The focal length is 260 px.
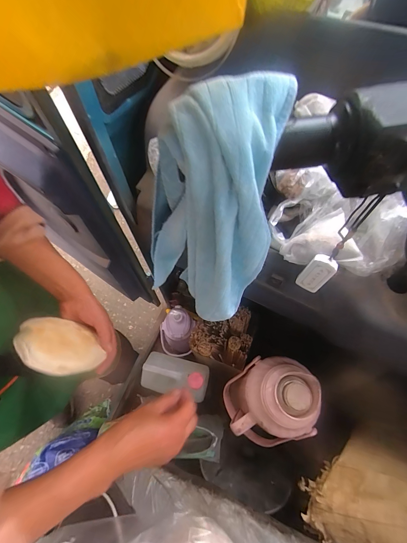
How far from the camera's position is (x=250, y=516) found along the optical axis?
0.419m

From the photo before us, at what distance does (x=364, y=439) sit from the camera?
494 mm

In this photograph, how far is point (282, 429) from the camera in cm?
46.8

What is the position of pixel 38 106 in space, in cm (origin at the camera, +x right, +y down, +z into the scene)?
(-17.5, -17.5, 28.0)

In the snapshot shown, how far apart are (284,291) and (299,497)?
0.525 meters

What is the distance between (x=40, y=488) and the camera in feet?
0.813

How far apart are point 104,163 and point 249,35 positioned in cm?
26.8

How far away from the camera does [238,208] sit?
18.9cm

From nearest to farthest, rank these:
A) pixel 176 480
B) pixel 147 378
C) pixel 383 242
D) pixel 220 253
pixel 220 253 → pixel 383 242 → pixel 176 480 → pixel 147 378

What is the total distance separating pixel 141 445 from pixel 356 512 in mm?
373

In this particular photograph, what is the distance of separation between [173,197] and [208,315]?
0.604 ft

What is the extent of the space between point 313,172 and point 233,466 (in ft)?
2.085

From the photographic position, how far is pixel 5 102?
320 mm

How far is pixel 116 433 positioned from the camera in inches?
11.64

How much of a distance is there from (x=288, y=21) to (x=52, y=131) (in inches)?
12.08

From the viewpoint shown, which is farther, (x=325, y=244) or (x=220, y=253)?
(x=325, y=244)

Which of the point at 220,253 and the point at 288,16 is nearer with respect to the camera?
the point at 220,253

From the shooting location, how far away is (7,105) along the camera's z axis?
0.322 m

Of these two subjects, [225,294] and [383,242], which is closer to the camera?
[225,294]

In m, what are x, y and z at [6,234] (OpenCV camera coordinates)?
(-0.254, -0.047, 0.340)

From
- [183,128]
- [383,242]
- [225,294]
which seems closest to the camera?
[183,128]

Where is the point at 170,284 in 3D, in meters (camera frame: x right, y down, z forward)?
(-0.091, 0.037, 0.742)

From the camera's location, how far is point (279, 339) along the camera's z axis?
0.761 m
